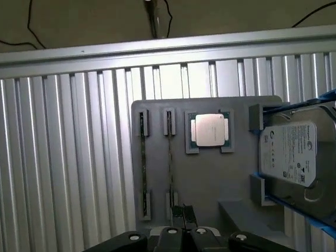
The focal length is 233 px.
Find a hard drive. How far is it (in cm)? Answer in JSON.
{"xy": [299, 159], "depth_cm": 21.9}
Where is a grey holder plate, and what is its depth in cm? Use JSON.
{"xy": [210, 194], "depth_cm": 31.9}
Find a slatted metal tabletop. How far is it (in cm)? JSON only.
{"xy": [51, 176], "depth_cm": 33.0}
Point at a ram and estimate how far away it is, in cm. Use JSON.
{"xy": [170, 171], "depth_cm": 31.6}
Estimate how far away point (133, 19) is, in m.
1.13
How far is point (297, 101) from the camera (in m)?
0.32
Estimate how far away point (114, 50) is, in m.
0.32
